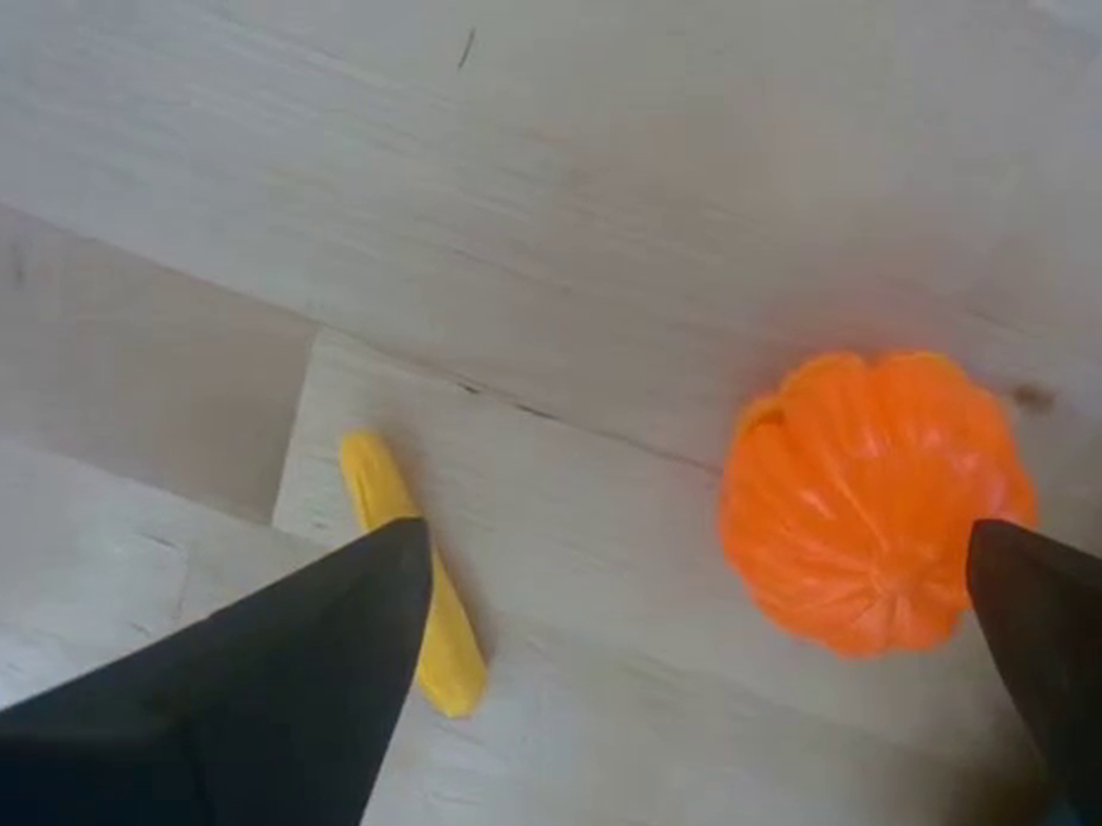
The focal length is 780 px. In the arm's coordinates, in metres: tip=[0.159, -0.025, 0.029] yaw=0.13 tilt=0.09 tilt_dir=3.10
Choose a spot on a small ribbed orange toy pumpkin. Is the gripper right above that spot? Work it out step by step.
Small ribbed orange toy pumpkin: pixel (874, 501)
Where the gripper would land: (722, 507)
Offset right in the picture ≈ 0.023 m
Offset up in the picture ≈ 0.004 m
Picture right, in the arm's axes = (cos(yaw), sin(yaw)) = (cos(0.13), sin(0.13)) = (0.992, 0.130)
Picture up, in the arm's axes = (-sin(yaw), cos(yaw)) = (-0.130, 0.992)
Move = offset right × picture right + offset up × picture up = 0.023 × (0.992, 0.130) + 0.004 × (-0.130, 0.992) = (0.022, 0.007) m
New position = tip + move = (0.159, -0.025) + (0.022, 0.007) = (0.181, -0.018) m
Distance to move = √(0.022² + 0.007²) = 0.023 m
Lined up (within 0.02 m)? 0.023 ≥ 0.02, so no
